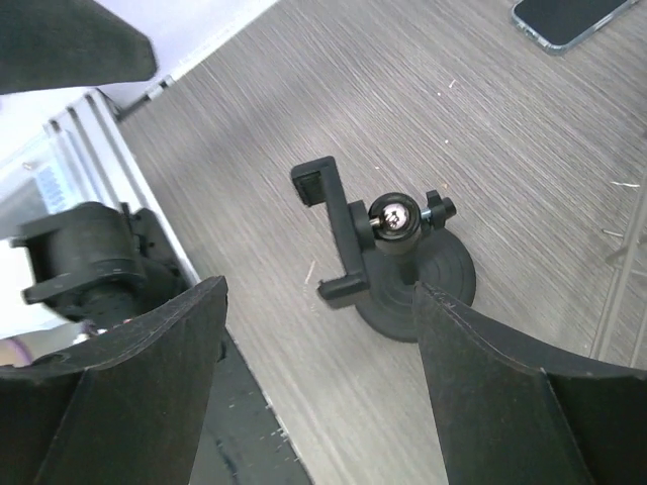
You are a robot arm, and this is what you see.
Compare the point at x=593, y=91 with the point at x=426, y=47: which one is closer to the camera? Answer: point at x=593, y=91
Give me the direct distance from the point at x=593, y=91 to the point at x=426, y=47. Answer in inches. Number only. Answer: 6.6
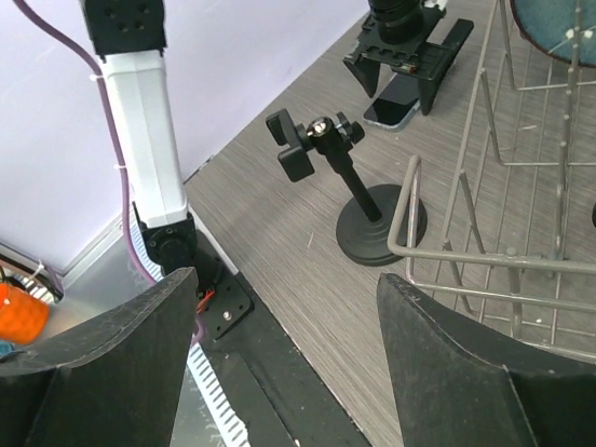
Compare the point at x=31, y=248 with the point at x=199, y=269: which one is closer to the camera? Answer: point at x=199, y=269
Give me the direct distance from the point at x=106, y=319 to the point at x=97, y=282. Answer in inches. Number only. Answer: 28.1
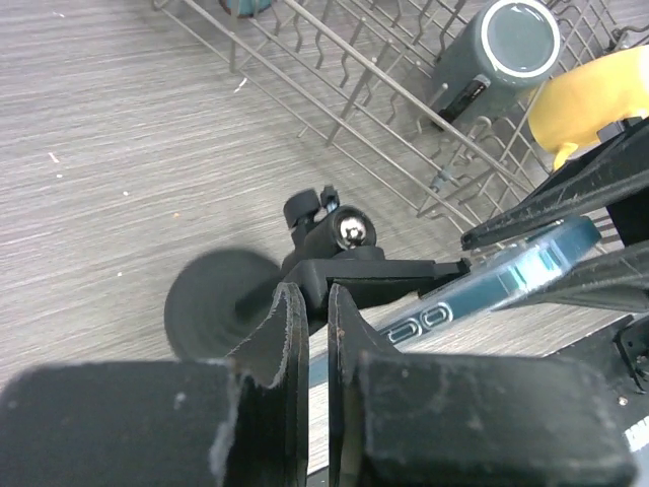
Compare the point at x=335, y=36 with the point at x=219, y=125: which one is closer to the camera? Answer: point at x=335, y=36
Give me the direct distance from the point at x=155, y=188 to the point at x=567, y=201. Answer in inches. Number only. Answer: 13.1
